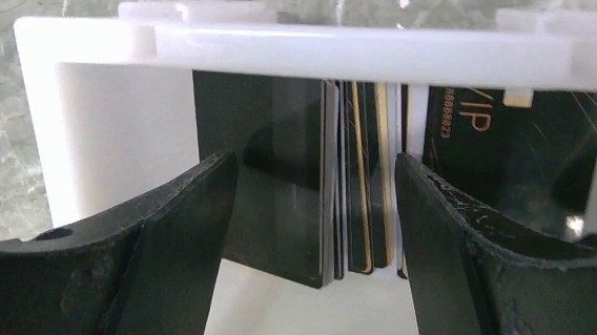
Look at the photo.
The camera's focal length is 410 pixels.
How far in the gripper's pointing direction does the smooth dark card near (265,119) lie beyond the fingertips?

1.4 centimetres

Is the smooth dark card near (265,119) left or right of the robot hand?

left

